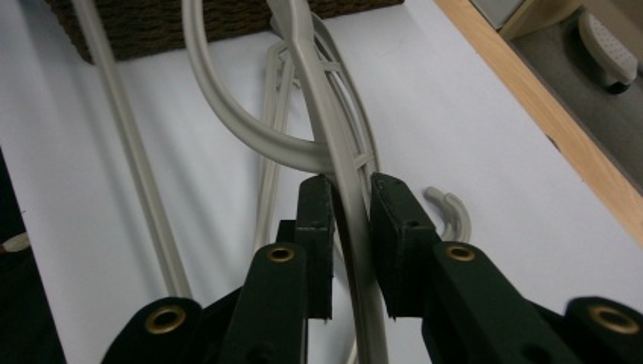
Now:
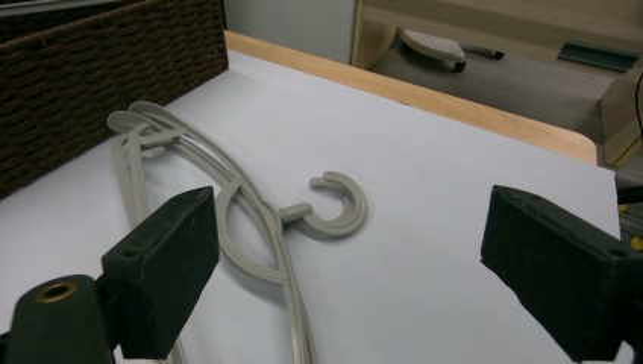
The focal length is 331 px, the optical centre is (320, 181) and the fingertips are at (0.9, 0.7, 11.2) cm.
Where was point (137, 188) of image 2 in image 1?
[279, 115]
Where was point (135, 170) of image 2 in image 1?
[283, 94]
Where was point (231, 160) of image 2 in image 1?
[369, 128]
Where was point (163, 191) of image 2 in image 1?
[297, 126]
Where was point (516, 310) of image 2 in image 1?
out of view
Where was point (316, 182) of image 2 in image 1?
[432, 194]
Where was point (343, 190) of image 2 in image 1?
[452, 216]
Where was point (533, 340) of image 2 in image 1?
out of view
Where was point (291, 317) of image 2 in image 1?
[358, 311]
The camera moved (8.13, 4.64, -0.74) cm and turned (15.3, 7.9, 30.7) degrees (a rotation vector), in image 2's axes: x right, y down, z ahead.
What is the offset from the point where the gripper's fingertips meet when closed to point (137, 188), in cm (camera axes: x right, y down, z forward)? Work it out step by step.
Match in image 1: (279, 115)
Lens distortion: small
With the camera's turn undone = (279, 115) rotated by (-15.3, -7.9, -30.7) degrees = (229, 243)
Shift in x = 229 - 137 = 92 px
Pixels from centre = 229 - 320 = -91 px
Depth = (focal length * move right - pixels from centre * move ahead) / shift = (331 * 8.13 - (-91) * (-0.74)) / 92 = (2691.03 - 67.34) / 92 = 2623.69 / 92 = 28.5 cm
Right of the camera = (x - centre x) * depth / focal length = (137 - 320) * 28.5 / 331 = -15.8 cm
Down from the camera = (y - centre y) * depth / focal length = (188 - 181) * 28.5 / 331 = 0.6 cm
From the fingertips = (right, down, depth) - fingertips = (-15.8, 0.6, 28.5) - (0.9, 0.7, 11.2) = (-16.7, -0.1, 17.3) cm
Is that point where the fingertips would close? no
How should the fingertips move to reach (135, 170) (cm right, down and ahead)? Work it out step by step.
Match in image 1: (283, 94)
Lens distortion: small
With the camera's turn undone = (283, 94) rotated by (-15.3, -7.9, -30.7) degrees = (222, 222)
Shift in x = 222 - 135 = 87 px
Pixels from centre = 222 - 320 = -98 px
Depth = (focal length * move right - pixels from centre * move ahead) / shift = (331 * 8.13 - (-98) * (-0.74)) / 87 = (2691.03 - 72.52) / 87 = 2618.51 / 87 = 30.1 cm
Right of the camera: about -17.0 cm
Down from the camera: about -1.0 cm
From the fingertips = (right, down, depth) - fingertips = (-17.0, -1.0, 30.1) - (0.9, 0.7, 11.2) = (-17.9, -1.7, 18.9) cm
Is that point where the fingertips would close? no
